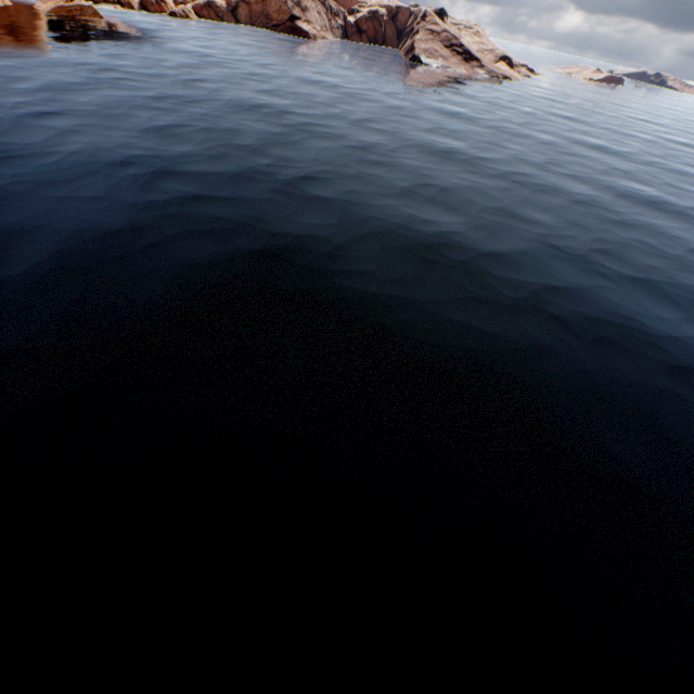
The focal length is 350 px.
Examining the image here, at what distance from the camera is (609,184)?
3462 cm

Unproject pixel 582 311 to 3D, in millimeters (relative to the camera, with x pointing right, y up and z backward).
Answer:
(11895, 1777, -17500)

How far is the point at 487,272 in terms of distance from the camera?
741 inches

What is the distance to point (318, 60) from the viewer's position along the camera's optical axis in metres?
65.4

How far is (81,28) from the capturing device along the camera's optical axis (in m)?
51.9

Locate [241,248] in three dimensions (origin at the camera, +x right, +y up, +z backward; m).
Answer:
(-5.16, 4.79, -16.94)

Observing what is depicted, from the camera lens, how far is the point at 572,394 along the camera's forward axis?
13.3 meters

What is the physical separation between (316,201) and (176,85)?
95.1ft

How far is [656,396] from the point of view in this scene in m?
13.9

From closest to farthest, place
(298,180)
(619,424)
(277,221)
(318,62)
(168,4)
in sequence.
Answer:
(619,424) → (277,221) → (298,180) → (318,62) → (168,4)

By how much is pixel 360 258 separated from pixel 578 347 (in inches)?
431

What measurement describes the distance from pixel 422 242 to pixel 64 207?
1864 cm

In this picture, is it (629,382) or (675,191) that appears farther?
(675,191)

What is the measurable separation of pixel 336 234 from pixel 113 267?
35.5 ft

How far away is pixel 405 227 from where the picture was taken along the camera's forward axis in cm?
2116

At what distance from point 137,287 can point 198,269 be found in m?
2.57

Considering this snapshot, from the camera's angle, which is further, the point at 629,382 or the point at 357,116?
the point at 357,116

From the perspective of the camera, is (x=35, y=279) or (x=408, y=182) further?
(x=408, y=182)

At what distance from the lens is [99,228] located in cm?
1641

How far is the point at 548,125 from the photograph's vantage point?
174ft

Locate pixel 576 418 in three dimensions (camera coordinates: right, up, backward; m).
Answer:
(8.26, -2.56, -12.50)

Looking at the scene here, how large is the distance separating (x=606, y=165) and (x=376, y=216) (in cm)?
3622

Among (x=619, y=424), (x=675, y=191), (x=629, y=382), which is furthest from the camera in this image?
(x=675, y=191)
